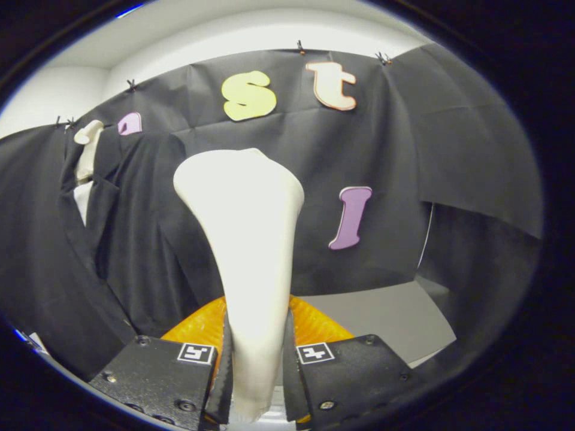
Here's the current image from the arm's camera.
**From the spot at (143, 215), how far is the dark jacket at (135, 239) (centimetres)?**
They're about 4 centimetres apart.

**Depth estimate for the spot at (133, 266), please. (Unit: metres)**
About 0.17 metres.

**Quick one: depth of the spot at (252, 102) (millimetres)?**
Estimated at 497 millimetres.

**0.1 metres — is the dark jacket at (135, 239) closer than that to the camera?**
No.

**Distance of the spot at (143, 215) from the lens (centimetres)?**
The camera is 17 centimetres from the spot at (143, 215).

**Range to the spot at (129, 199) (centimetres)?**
The depth is 17 centimetres.

